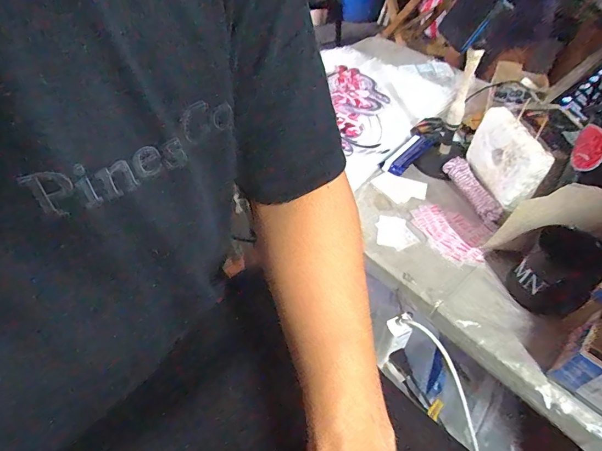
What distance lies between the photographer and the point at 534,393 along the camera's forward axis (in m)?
0.47

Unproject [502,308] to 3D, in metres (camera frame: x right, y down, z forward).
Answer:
(0.278, 0.114, 0.538)

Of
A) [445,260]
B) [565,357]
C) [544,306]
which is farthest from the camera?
[445,260]

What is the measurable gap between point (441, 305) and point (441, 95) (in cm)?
55.9

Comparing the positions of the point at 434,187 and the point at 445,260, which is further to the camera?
the point at 434,187

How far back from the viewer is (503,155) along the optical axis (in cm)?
61.2

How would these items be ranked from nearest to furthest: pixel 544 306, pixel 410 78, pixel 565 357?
pixel 565 357 < pixel 544 306 < pixel 410 78

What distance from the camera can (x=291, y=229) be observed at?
288 millimetres

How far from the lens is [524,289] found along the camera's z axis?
1.748ft

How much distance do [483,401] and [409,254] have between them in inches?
11.08

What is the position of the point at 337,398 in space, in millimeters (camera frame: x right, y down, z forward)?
(23, 110, 248)

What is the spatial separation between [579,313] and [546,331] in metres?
0.05

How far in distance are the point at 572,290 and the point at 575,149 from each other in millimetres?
226

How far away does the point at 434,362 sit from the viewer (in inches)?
25.08

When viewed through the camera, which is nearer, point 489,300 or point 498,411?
point 489,300

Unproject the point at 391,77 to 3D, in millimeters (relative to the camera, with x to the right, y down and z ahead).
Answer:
(224, -368, 966)

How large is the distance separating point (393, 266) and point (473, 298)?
0.12 metres

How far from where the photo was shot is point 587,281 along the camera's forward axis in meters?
0.46

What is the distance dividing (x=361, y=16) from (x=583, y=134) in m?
1.80

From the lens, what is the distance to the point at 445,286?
55.5cm

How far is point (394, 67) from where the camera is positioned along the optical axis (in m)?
0.97

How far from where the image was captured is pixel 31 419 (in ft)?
0.82
